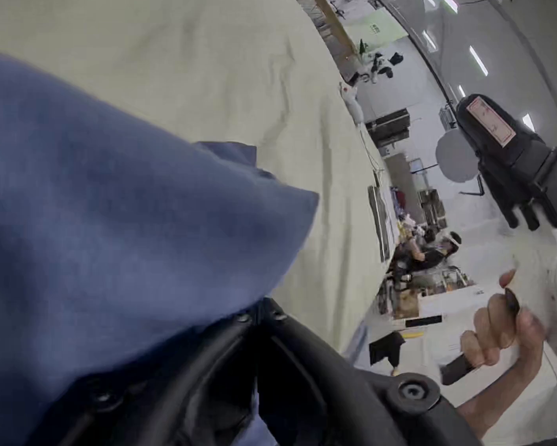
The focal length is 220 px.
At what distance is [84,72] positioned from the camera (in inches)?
2.16

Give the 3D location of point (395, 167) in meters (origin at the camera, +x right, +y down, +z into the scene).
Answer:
(1.877, -0.830, 3.212)

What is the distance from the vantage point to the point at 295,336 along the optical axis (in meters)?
0.089

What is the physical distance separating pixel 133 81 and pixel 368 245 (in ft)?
1.220

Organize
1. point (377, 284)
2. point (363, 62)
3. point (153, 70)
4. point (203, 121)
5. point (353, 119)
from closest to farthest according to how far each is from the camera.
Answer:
point (153, 70) → point (203, 121) → point (377, 284) → point (353, 119) → point (363, 62)

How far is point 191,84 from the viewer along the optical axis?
10.8cm

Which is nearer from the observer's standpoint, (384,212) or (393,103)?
(384,212)

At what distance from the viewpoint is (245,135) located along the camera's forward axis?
0.148 metres

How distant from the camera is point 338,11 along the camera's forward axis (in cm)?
283.4

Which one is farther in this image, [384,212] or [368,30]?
[368,30]

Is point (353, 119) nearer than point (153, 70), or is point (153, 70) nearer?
point (153, 70)

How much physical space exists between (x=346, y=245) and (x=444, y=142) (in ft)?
13.210

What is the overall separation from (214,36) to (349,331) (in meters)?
0.319

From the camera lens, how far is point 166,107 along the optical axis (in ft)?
0.310

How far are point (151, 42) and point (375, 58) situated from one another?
13.876 ft

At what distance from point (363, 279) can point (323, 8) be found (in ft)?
6.397

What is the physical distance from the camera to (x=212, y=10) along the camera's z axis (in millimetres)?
134

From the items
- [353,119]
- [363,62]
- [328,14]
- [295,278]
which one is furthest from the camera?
[363,62]

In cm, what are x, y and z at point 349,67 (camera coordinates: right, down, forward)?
(144.3, -289.4, 348.5)

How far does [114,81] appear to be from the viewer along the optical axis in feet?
0.224

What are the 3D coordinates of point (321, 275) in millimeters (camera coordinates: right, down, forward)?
(40, 48, 202)

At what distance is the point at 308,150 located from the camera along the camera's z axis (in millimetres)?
232

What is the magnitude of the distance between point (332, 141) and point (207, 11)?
23.9 centimetres
